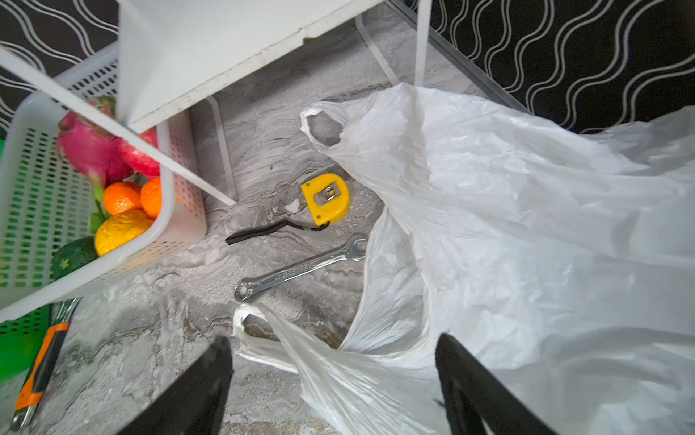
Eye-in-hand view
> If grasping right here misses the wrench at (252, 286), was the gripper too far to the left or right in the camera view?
right
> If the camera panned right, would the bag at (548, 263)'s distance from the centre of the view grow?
no
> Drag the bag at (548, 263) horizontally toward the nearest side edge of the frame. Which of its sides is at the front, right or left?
right
